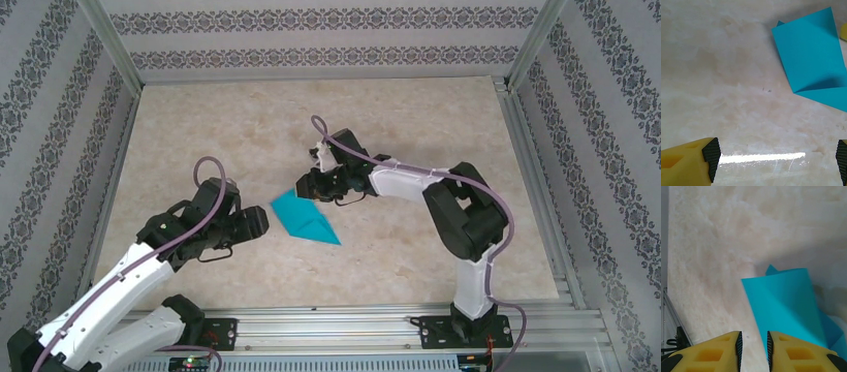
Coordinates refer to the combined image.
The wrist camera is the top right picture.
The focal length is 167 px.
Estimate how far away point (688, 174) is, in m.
0.06
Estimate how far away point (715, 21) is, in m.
0.21
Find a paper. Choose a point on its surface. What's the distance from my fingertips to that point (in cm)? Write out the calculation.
Where the fingertips would meet: pixel (778, 146), depth ≈ 9.4 cm
Paper: pixel (813, 59), depth ≈ 24.7 cm
Forward = object depth - fingertip depth = 24.7 - 9.4 = 15.3 cm
Right of the fingertips ≈ 5.4 cm
Down from the fingertips ≈ -7.4 cm
Total distance = √(forward² + right² + down²) = √(15.3² + 5.4² + (-7.4)²) = 17.8 cm
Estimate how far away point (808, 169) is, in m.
0.26
